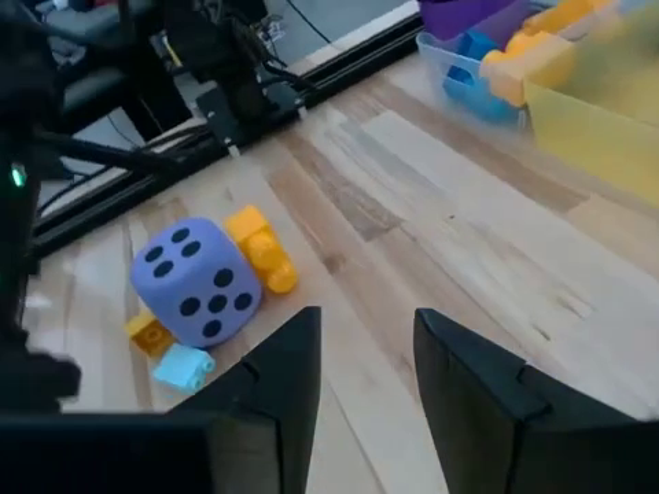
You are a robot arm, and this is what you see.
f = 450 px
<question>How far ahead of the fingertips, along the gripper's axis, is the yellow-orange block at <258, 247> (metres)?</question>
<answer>about 0.245 metres</answer>
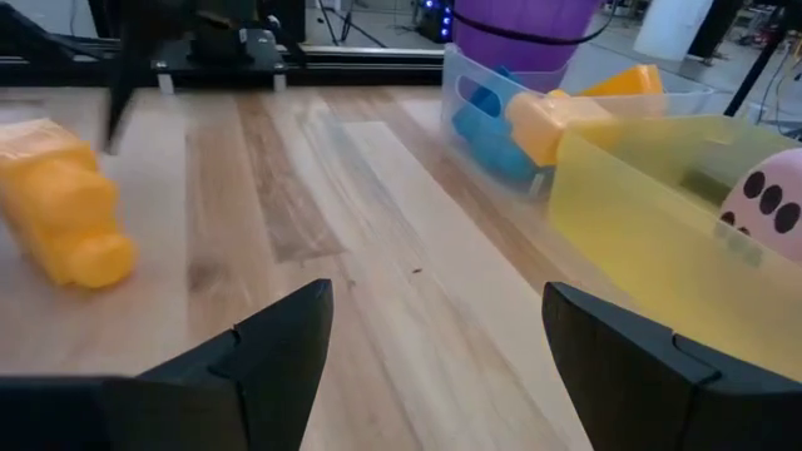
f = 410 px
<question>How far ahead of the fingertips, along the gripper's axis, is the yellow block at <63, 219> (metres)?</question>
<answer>about 0.059 metres</answer>
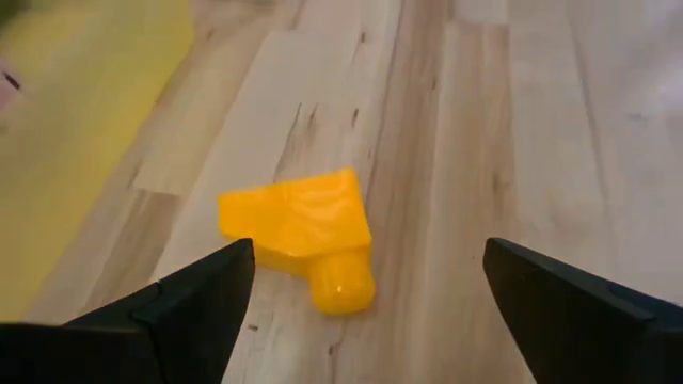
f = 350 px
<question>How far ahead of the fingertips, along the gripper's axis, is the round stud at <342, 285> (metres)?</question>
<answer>about 0.022 metres</answer>
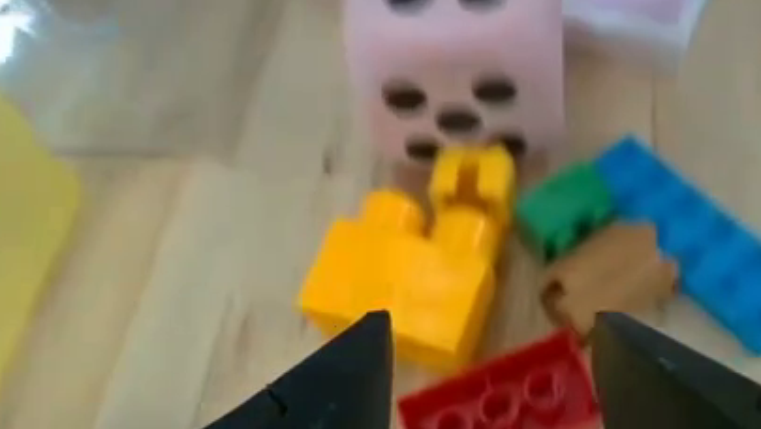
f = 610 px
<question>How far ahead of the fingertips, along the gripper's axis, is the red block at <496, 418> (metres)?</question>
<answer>about 0.071 metres</answer>
